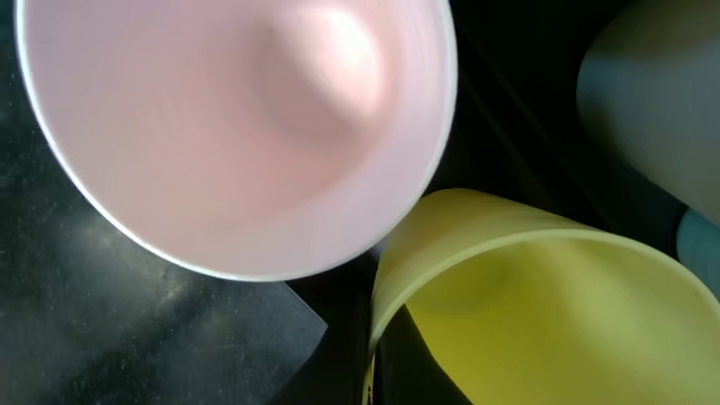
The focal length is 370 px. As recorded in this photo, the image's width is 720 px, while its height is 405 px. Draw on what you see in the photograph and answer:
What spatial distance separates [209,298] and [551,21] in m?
0.192

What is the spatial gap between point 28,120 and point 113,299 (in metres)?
0.089

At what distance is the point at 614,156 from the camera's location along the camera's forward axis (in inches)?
5.92

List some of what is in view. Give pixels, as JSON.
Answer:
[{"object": "tilted yellow cup", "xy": [529, 304]}, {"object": "pink cup", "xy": [235, 124]}]

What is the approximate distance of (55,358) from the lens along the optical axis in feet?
0.626

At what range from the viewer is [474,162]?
0.158 m

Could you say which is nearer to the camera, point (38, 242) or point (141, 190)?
point (141, 190)

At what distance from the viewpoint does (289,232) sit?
0.291 feet

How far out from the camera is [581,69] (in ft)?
0.479

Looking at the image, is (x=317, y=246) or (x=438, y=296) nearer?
(x=317, y=246)

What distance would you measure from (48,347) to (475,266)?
0.219 meters

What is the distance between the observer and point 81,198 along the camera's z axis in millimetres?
165

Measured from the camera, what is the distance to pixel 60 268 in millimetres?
175

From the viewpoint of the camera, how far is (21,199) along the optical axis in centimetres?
16.6

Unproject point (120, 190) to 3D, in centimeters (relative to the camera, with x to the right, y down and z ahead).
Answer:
(-4.7, -0.3, 7.4)

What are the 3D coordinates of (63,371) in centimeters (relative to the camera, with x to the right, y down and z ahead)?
(-15.4, 9.0, 19.3)

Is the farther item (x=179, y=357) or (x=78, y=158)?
(x=179, y=357)
